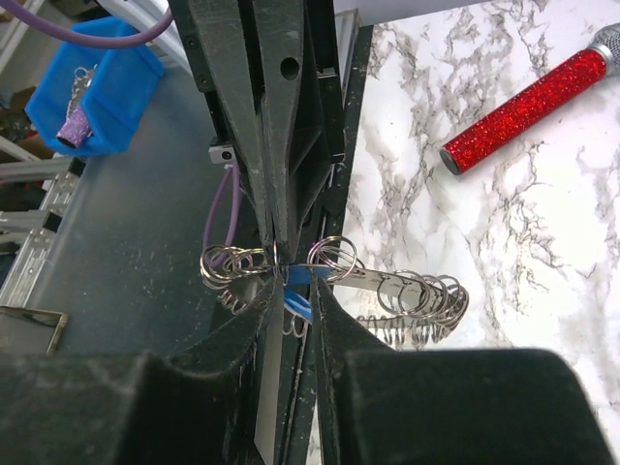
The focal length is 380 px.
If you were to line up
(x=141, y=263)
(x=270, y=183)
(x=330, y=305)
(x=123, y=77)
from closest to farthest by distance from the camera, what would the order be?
(x=330, y=305)
(x=270, y=183)
(x=141, y=263)
(x=123, y=77)

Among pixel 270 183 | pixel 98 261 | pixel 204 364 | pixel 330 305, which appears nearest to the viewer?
pixel 204 364

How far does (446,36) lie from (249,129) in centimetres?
49.0

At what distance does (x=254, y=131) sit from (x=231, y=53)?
0.03 meters

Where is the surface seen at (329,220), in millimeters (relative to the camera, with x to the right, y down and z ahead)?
(22, -18, 484)

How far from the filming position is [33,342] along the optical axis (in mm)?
570

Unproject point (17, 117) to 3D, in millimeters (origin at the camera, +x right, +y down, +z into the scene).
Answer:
(-1351, -536, 1723)

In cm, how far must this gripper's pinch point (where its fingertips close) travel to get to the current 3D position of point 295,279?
1.6

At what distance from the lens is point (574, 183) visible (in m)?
0.39

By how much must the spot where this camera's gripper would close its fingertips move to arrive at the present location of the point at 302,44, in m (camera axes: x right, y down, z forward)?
(0.002, -0.100, 0.011)

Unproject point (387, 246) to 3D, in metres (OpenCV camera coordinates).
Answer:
(0.087, 0.014, 0.439)

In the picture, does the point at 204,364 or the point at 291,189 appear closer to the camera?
the point at 204,364

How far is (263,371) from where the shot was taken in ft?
0.28

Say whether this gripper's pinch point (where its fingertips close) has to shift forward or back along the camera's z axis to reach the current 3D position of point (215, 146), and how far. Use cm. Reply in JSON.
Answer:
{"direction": "forward", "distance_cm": 6.9}

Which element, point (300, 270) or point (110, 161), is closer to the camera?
point (300, 270)

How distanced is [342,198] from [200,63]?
0.32m

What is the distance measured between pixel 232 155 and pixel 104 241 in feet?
1.64

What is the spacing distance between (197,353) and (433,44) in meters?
0.58

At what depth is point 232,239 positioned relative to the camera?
0.52 metres

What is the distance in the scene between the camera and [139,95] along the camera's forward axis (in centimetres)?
71.1

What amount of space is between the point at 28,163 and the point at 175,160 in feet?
1.20

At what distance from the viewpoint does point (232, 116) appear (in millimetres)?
163

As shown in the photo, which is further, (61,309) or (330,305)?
(61,309)

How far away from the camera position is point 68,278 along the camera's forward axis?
61.6cm

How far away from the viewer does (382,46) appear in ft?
1.87

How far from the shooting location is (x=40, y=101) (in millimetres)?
677

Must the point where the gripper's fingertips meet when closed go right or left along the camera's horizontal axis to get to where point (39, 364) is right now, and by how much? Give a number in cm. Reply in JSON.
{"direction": "left", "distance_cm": 1.8}
